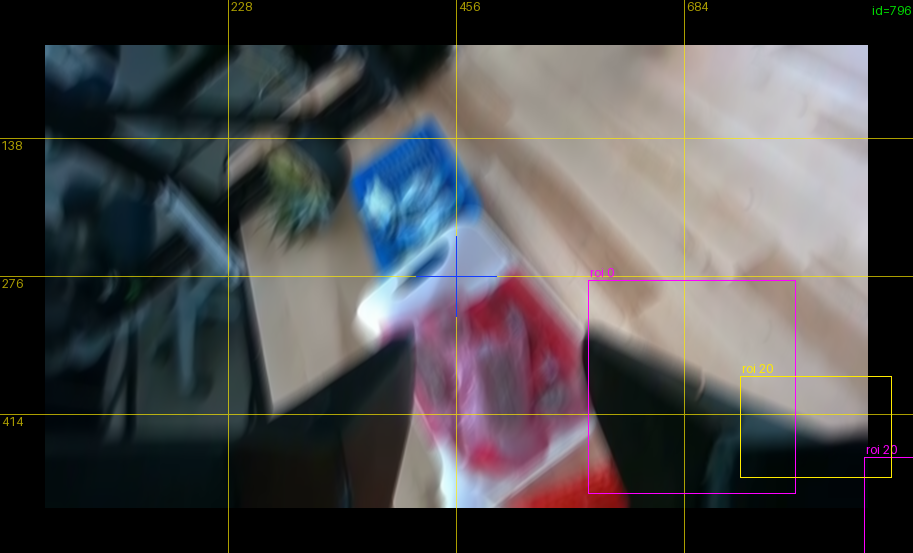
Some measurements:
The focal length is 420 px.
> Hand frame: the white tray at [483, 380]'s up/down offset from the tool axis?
13.7 cm down
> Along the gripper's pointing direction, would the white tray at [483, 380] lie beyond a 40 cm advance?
no
